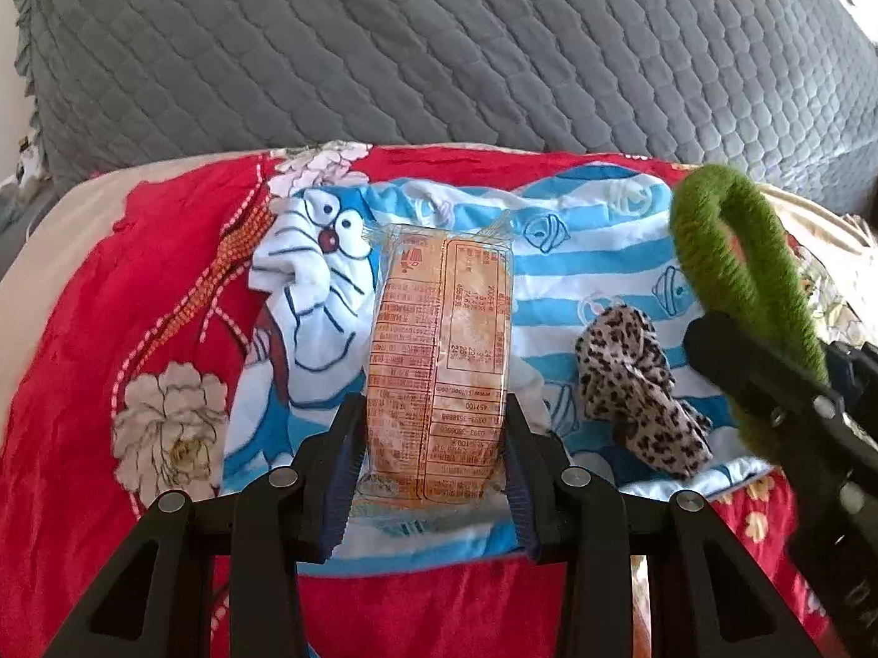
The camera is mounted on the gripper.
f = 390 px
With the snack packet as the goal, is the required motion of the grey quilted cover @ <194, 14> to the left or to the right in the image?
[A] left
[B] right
[B]
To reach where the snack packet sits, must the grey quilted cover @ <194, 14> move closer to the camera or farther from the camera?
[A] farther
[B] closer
[B]
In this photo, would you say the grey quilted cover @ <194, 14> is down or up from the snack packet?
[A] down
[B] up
[B]
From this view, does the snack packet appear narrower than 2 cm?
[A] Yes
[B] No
[B]
